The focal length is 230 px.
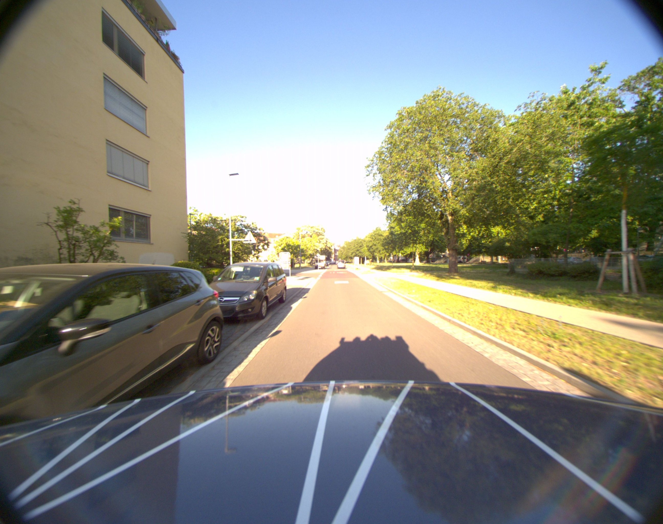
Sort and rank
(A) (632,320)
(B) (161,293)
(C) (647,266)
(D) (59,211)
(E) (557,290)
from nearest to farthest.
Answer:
(B) (161,293) < (A) (632,320) < (C) (647,266) < (D) (59,211) < (E) (557,290)

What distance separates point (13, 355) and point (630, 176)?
1206cm

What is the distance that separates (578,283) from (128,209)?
2076 centimetres

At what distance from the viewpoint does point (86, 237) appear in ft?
25.9

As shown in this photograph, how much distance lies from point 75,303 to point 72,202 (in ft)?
33.7

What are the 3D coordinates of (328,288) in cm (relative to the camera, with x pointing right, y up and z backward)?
(-26, -150, -1440)

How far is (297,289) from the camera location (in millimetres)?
14428

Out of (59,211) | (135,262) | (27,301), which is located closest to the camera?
(27,301)

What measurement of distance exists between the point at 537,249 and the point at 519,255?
4.98 m

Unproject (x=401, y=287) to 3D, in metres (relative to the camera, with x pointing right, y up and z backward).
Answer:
(4.16, -1.38, -14.14)

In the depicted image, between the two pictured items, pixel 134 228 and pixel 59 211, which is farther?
pixel 134 228

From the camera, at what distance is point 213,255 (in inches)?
549

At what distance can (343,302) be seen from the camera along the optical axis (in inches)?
385

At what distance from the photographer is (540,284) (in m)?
10.8

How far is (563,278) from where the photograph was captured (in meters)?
11.4

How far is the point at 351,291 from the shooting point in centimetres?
1312

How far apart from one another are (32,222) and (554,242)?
34.5m

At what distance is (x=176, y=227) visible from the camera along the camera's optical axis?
45.4ft

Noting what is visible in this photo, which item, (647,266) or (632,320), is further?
(647,266)

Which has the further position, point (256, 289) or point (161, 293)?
point (256, 289)

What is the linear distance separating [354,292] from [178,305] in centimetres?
1005

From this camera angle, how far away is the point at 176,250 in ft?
45.5

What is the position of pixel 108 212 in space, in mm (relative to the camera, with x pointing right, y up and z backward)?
(-9611, 2226, -9988)
